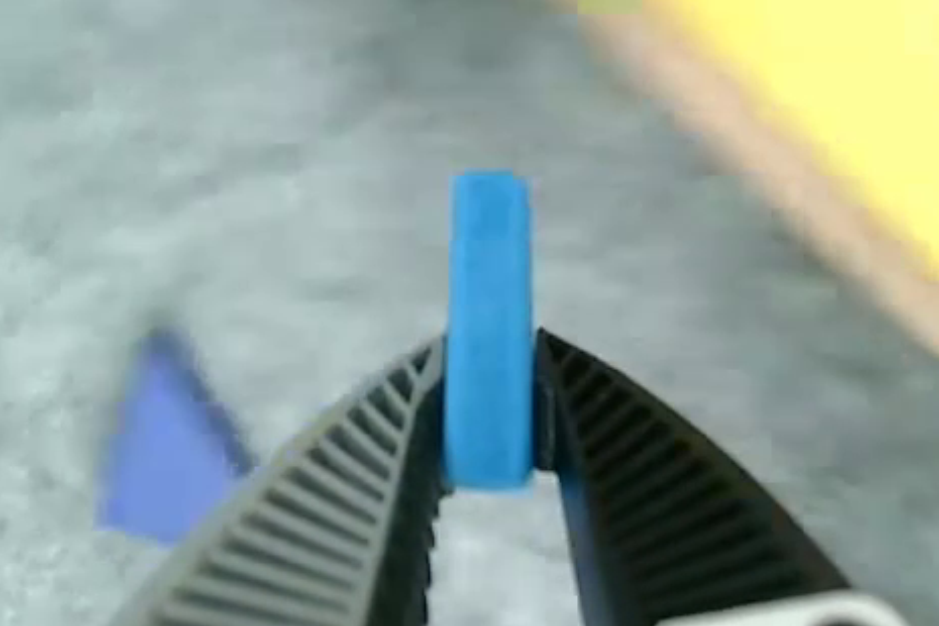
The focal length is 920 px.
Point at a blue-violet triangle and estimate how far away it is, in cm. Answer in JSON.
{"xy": [170, 441], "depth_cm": 21.0}
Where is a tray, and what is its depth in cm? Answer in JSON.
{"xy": [780, 152], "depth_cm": 16.0}
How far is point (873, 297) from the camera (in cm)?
18.2
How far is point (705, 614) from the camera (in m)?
0.080
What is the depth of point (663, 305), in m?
0.188
